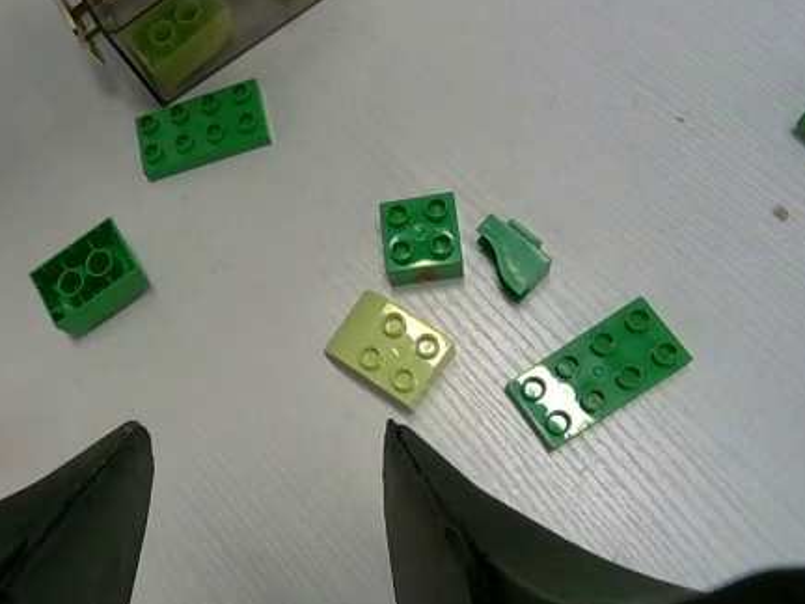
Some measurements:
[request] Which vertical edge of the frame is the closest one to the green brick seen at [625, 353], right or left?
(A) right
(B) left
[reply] A
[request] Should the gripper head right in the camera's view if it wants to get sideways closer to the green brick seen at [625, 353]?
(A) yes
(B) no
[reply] A
